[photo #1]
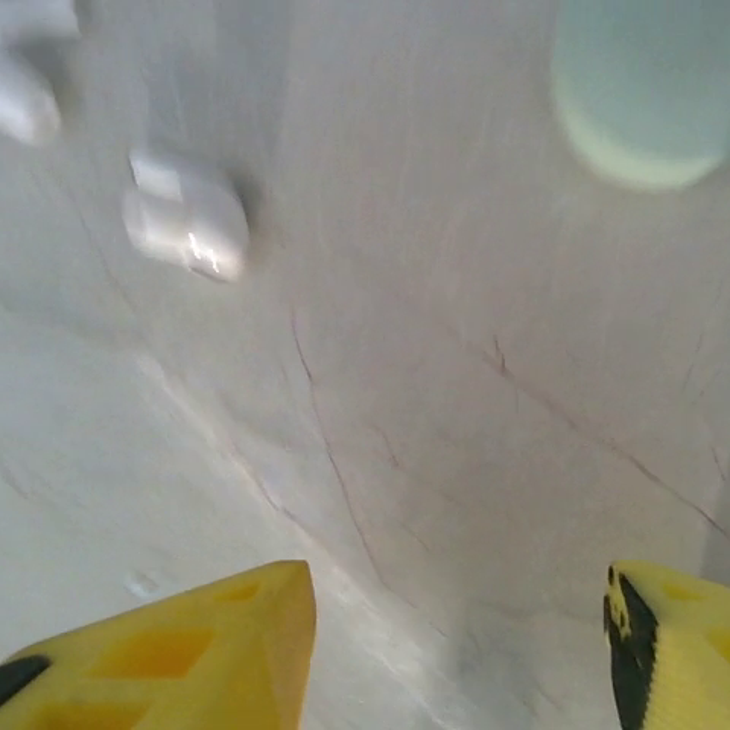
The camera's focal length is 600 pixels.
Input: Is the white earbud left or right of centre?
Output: left
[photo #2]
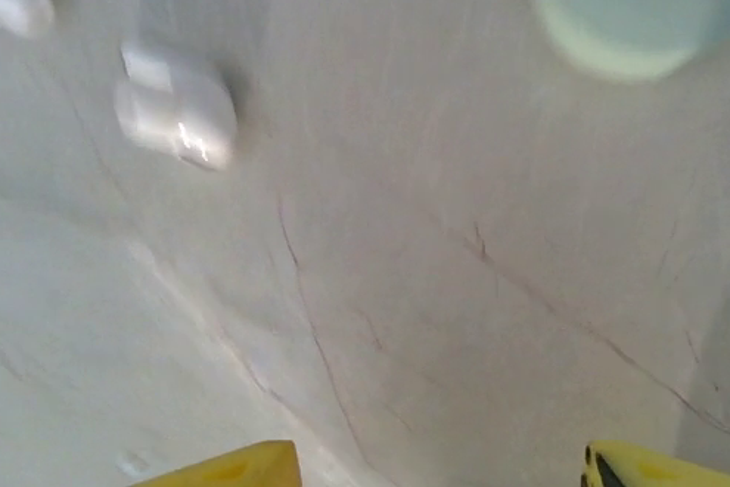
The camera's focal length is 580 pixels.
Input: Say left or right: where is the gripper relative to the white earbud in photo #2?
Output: right
